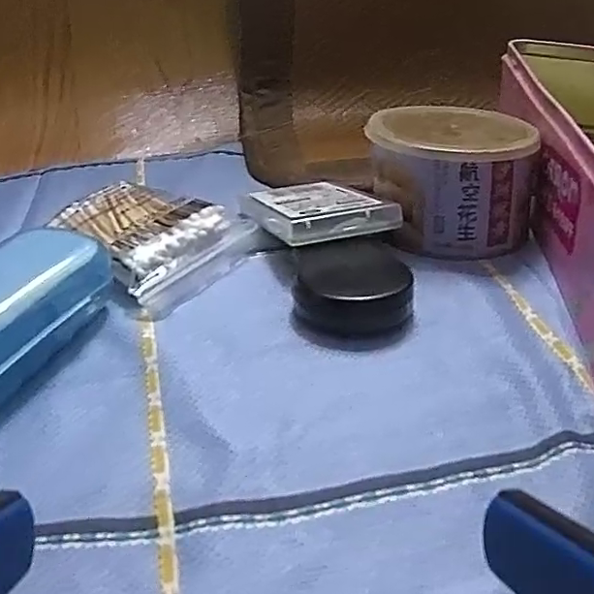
If the lidded tub located at [451, 181] were slid straight up to the top edge of the photo, would it still be in the right half?

Yes.

With sorted(objs, key=lambda o: -o.x), would the lidded tub located at [451, 181] appear after or before a detection at the image's centre column?

Before.

